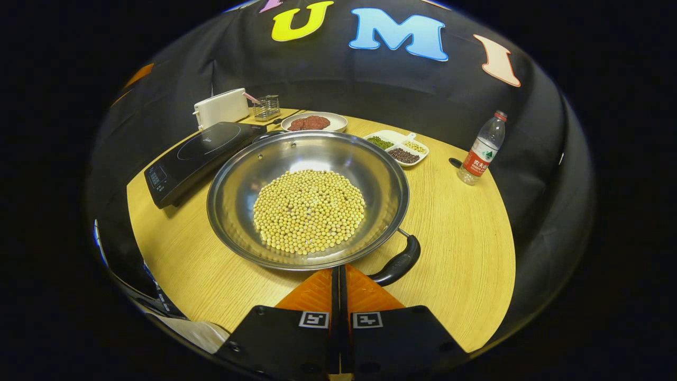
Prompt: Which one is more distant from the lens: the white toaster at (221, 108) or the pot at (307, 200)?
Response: the white toaster

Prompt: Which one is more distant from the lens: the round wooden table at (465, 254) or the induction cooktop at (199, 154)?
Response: the induction cooktop

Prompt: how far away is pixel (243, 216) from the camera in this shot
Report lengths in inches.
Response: 8.3 inches

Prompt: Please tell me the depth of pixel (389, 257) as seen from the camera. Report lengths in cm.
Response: 20.7 centimeters

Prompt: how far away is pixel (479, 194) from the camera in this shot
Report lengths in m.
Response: 0.314 meters

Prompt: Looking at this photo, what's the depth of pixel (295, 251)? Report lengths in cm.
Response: 19.8 centimeters

